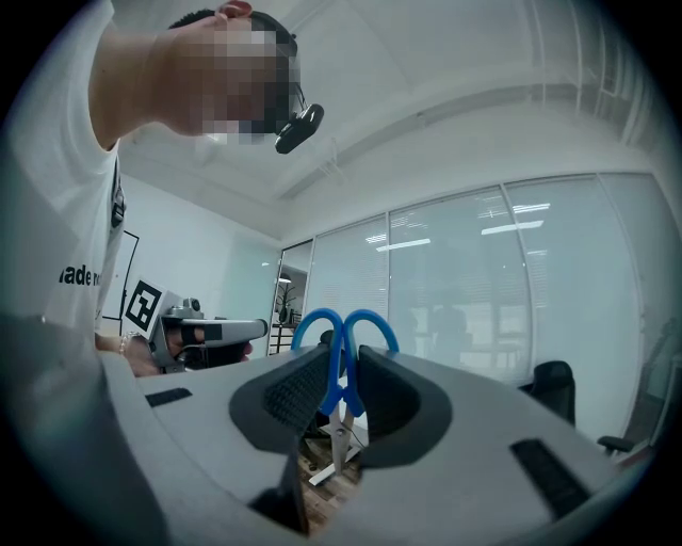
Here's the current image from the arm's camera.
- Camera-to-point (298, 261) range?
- 2.32 metres
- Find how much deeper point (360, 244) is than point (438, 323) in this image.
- 0.60 metres
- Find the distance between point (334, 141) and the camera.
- 1.65 metres
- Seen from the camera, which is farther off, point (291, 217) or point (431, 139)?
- point (291, 217)
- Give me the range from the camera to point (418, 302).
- 1.15 metres
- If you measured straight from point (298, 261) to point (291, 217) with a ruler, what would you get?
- 0.90 metres
